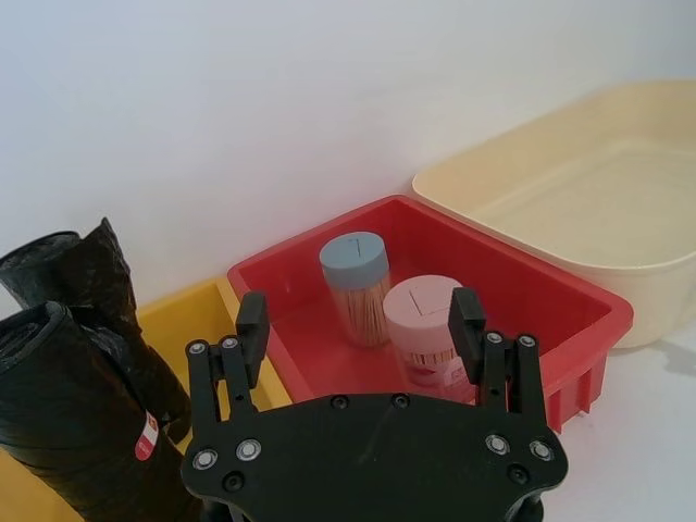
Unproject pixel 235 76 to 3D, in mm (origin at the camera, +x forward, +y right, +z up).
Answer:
(337, -88, 147)

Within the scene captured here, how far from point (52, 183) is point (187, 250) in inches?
4.28

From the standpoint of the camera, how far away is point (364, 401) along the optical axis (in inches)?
4.62

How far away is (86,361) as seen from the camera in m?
0.174

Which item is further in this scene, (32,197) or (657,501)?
(32,197)

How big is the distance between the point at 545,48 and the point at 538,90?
44 millimetres

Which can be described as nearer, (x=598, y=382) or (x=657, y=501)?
(x=657, y=501)

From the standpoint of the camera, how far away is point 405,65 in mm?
403

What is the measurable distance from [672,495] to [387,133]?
0.343 m

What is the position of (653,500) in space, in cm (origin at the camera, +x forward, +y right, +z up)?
(21.7, 15.7, -12.2)

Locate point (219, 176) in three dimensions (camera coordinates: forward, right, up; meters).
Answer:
(0.359, -0.107, 0.072)

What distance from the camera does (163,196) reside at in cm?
34.4

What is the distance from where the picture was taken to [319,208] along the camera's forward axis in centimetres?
41.4

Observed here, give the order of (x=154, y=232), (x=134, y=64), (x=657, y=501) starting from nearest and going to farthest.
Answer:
(x=657, y=501), (x=134, y=64), (x=154, y=232)

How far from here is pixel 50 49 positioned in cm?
27.6

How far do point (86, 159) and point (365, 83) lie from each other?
24.0 cm

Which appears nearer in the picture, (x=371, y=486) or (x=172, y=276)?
(x=371, y=486)

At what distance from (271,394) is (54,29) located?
0.881ft

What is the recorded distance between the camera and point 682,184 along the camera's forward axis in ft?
1.520

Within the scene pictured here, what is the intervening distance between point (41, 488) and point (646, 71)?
789 millimetres

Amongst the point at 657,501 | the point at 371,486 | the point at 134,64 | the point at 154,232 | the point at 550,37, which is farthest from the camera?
the point at 550,37

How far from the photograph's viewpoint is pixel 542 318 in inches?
11.54

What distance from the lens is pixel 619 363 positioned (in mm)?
292
